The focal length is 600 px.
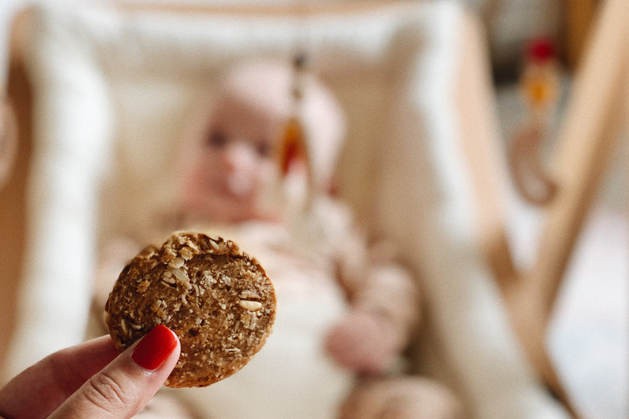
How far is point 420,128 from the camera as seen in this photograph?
0.91 m

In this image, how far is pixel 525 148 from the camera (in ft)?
2.32

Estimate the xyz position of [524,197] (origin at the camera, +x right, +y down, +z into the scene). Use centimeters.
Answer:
(25, -1, 73)

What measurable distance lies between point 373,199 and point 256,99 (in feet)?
0.94

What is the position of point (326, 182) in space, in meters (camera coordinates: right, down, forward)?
(0.02, -0.04, 0.93)

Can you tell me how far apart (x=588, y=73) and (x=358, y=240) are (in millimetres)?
389

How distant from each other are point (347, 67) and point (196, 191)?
34cm

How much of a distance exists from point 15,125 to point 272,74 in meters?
0.35

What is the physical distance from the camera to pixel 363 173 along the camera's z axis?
1050 millimetres

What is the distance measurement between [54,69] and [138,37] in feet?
0.51

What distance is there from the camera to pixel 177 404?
249 millimetres

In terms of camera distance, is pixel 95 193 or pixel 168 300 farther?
pixel 95 193

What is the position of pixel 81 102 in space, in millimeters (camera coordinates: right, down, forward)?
(-329, -152, 863)

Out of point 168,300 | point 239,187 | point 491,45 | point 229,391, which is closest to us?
point 168,300

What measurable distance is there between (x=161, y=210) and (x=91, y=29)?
0.29 meters

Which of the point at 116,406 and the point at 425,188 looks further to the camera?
the point at 425,188

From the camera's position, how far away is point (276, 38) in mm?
981

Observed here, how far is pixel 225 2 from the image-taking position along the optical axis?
106cm

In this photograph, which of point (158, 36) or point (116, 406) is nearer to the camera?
point (116, 406)

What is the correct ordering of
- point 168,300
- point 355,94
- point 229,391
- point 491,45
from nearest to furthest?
point 168,300 < point 229,391 < point 355,94 < point 491,45

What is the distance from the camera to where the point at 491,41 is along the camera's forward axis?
1.73m

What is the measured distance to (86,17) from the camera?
0.91 m

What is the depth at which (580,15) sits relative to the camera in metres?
1.60
